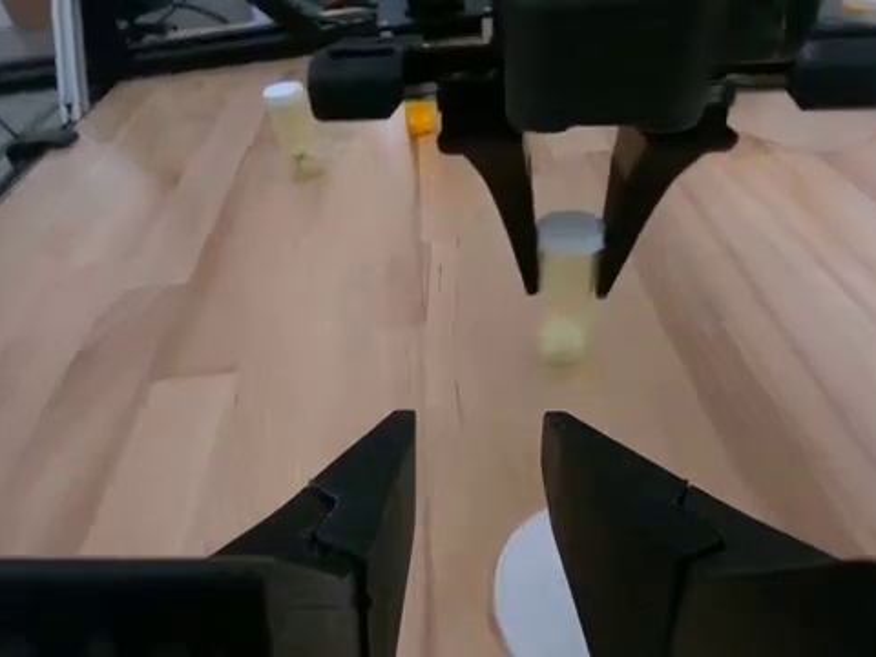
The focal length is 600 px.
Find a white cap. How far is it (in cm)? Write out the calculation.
Location: (570, 229)
Edge pixels: (539, 232), (603, 232)
Apparent size = 603 - 539 = 64 px
True size ≈ 2.4 cm
Depth = focal length · true size / apparent size = 600 · 2.4 / 64 = 22.5 cm
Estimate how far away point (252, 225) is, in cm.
38.5
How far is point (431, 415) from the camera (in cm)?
25.1
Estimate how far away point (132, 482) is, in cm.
24.1
